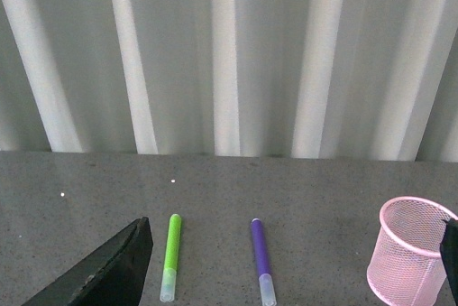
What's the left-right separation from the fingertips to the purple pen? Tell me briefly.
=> About 0.7 centimeters left, I think.
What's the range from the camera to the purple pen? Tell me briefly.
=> 44.8 centimeters, roughly.
